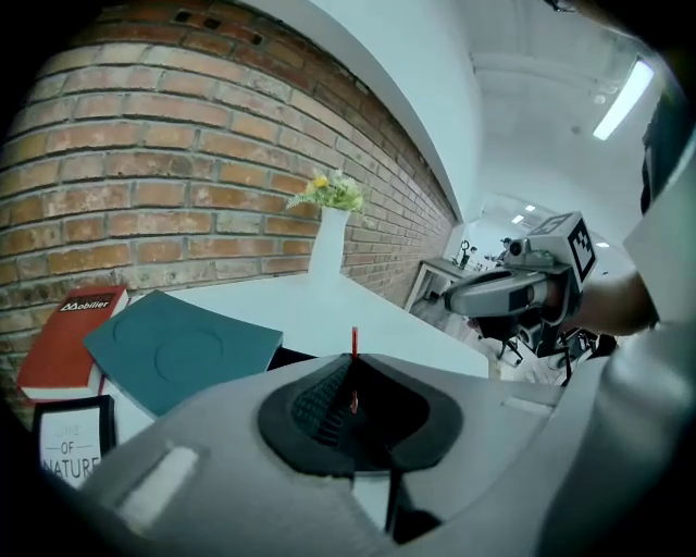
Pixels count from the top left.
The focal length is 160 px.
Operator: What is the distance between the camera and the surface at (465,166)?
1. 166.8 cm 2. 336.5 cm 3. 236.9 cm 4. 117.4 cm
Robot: 4. 117.4 cm
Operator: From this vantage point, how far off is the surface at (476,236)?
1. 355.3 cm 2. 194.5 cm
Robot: 1. 355.3 cm
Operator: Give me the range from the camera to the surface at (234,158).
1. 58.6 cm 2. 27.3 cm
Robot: 2. 27.3 cm
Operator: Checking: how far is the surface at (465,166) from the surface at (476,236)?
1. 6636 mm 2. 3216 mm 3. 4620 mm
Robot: 2. 3216 mm
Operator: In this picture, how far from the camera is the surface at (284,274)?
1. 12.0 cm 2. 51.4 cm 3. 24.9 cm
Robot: 2. 51.4 cm
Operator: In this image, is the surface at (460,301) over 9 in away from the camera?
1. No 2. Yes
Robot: 1. No
